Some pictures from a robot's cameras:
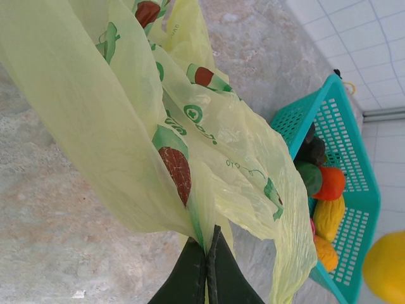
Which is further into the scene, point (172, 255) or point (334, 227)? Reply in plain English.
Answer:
Point (334, 227), by depth.
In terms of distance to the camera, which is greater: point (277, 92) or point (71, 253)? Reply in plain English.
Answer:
It would be point (277, 92).
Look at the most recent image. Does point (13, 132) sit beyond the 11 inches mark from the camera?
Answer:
No
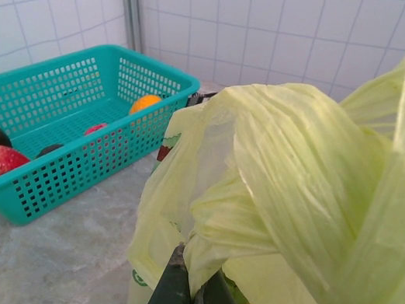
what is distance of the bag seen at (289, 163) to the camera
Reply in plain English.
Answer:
It's roughly 3.0 inches from the lens.
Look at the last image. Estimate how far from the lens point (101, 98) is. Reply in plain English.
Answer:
It's roughly 24.0 inches from the lens.
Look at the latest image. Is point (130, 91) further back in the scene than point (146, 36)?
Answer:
No
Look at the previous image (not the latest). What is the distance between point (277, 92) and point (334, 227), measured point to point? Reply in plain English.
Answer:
They're about 11.4 inches apart.
